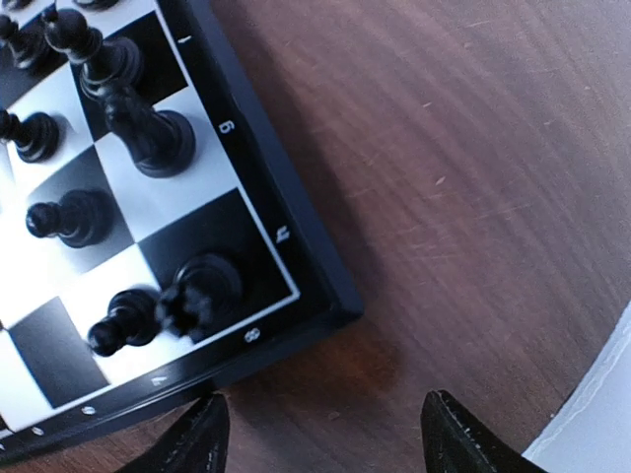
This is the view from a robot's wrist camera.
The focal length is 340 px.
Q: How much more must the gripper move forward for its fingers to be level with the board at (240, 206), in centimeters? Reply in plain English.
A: For the fingertips to be even with the board at (240, 206), the arm must advance 1.7 centimeters.
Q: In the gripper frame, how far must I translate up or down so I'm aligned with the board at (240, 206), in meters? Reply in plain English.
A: In the end effector's frame, the vertical correction needed to align with the board at (240, 206) is 0.060 meters up.
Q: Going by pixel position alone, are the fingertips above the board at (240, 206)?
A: No.
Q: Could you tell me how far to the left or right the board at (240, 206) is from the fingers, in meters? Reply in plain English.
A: Seen from the wrist camera, the board at (240, 206) is offset from the fingertips by 0.022 meters to the left.
